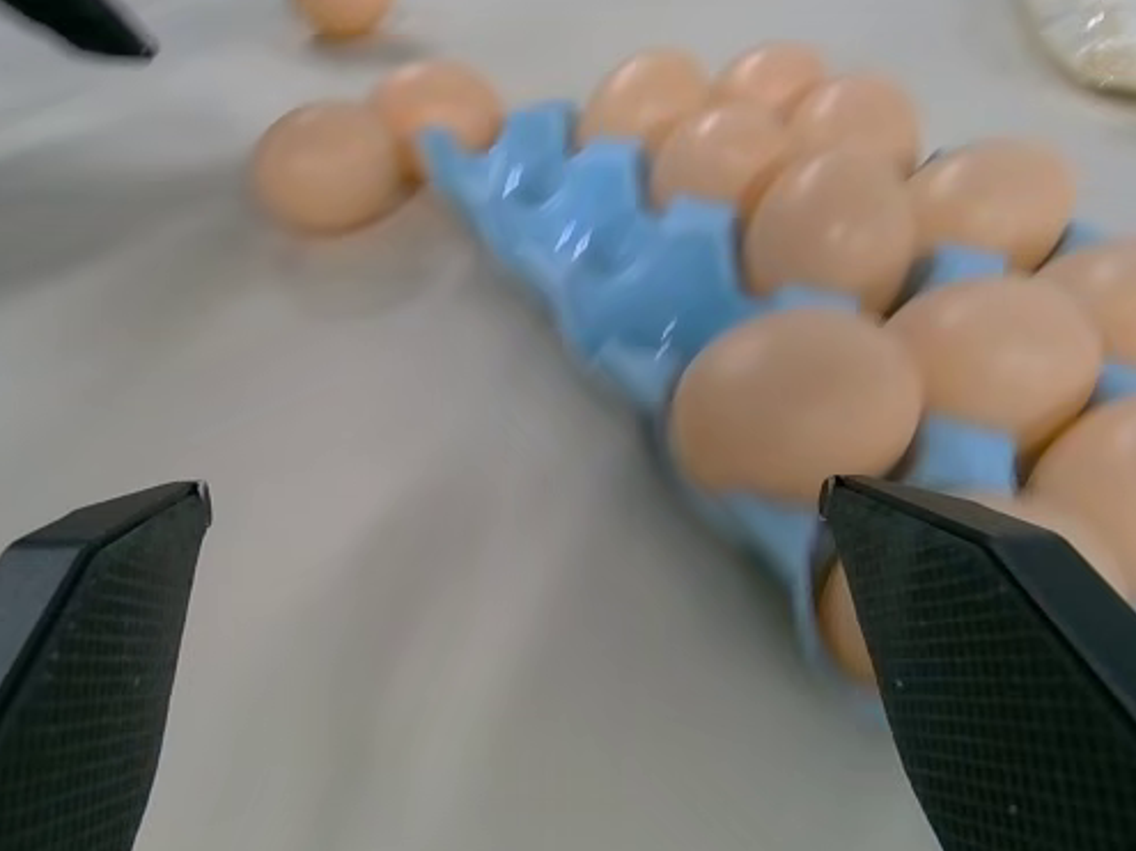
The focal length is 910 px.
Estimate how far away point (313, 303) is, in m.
0.273
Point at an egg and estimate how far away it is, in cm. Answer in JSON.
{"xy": [802, 397], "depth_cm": 17.7}
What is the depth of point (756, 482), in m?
0.179
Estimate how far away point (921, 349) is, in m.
0.195
